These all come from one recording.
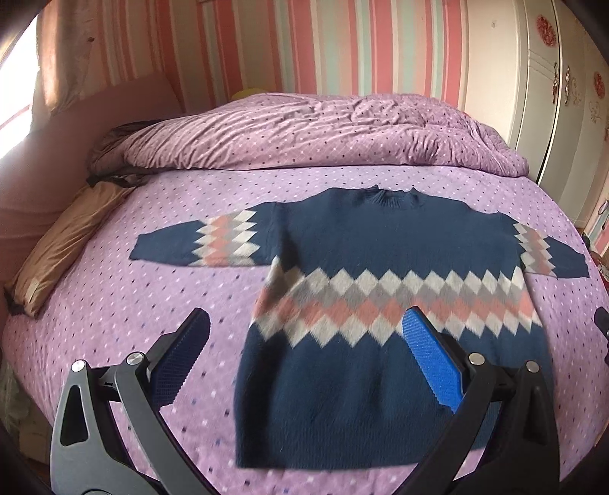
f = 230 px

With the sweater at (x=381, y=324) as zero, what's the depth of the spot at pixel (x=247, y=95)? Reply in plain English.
How much farther the spot at pixel (x=247, y=95) is than the sweater at (x=381, y=324) from the camera: 99.1 cm.
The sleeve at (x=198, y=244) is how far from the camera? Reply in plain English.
From where the picture was taken, the sleeve at (x=198, y=244) is about 51.0 cm away.
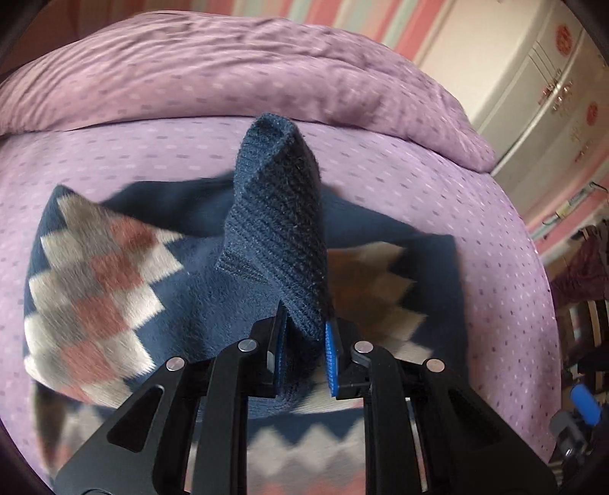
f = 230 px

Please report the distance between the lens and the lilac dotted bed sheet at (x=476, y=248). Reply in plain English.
Along the camera's viewing axis, the lilac dotted bed sheet at (x=476, y=248) is 35.8 cm out.
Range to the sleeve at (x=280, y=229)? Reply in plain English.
The sleeve at (x=280, y=229) lies at roughly 8.3 cm from the camera.
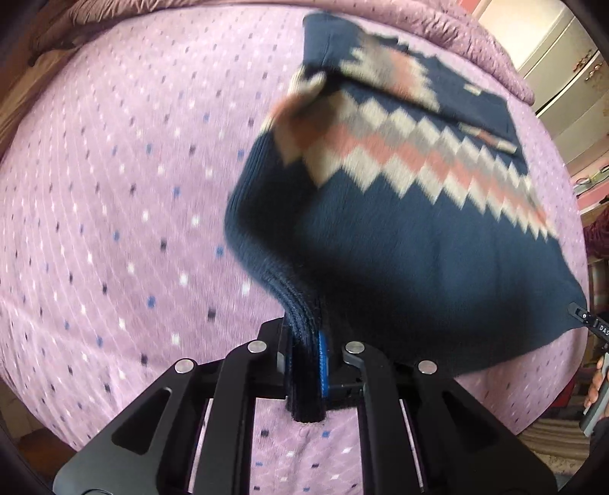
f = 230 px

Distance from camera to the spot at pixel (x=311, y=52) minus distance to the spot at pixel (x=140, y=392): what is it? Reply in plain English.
Along the viewing axis, the spot at pixel (x=311, y=52) lies beyond the spot at pixel (x=140, y=392) by 8.8 cm.
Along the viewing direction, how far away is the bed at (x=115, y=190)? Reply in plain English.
From where the picture was taken, the bed at (x=115, y=190) is about 17.9 cm away.
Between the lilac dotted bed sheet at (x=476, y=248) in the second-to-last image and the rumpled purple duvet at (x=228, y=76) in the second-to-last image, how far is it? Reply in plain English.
The rumpled purple duvet at (x=228, y=76) in the second-to-last image and the lilac dotted bed sheet at (x=476, y=248) in the second-to-last image are 54.1 cm apart.
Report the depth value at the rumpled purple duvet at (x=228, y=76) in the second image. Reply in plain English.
The camera is separated from the rumpled purple duvet at (x=228, y=76) in the second image by 31.2 cm.
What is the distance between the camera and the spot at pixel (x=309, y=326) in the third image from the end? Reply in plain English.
The z-distance from the camera to the spot at pixel (x=309, y=326) in the third image from the end is 34.5 cm.
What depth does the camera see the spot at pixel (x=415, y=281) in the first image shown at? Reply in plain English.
The range from the camera to the spot at pixel (x=415, y=281) in the first image shown is 38.9 cm.
